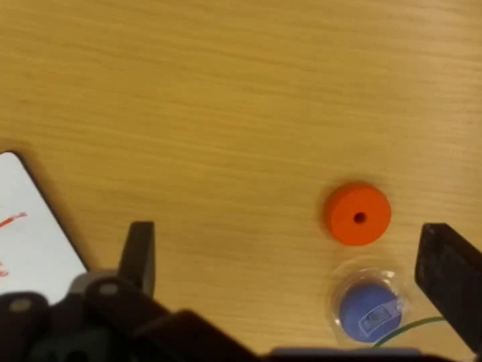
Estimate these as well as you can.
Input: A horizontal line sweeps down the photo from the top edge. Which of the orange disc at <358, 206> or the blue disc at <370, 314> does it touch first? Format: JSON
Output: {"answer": "the orange disc"}
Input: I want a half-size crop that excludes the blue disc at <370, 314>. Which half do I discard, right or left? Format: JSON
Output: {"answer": "right"}
